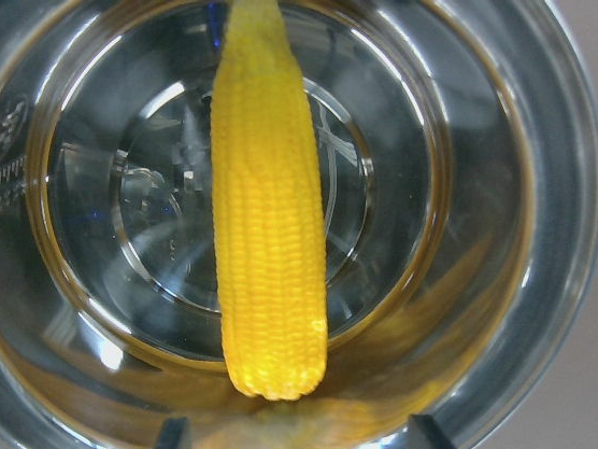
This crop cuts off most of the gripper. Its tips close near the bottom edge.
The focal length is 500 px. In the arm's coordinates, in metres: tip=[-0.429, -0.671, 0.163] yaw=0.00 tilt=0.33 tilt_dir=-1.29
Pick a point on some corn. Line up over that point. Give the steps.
Corn: at (266, 167)
Spot straight below the gripper: (273, 336)
Offset right in the picture ≈ -0.002 m
Offset up in the picture ≈ 0.072 m
Picture right, in the arm's axes = (cos(yaw), sin(yaw)) = (cos(0.00), sin(0.00)) = (1.000, 0.000)
Picture up, in the arm's axes = (-sin(yaw), cos(yaw)) = (0.000, 1.000)
Move = offset right × picture right + offset up × picture up = -0.002 × (1.000, 0.000) + 0.072 × (0.000, 1.000) = (-0.002, 0.072) m
Target = tip + move = (-0.429, -0.671) + (-0.002, 0.072) = (-0.431, -0.599) m
Distance to move = √((-0.002)² + 0.072²) = 0.072 m
Already lined up (within 0.02 m)? 0.072 ≥ 0.02, so no
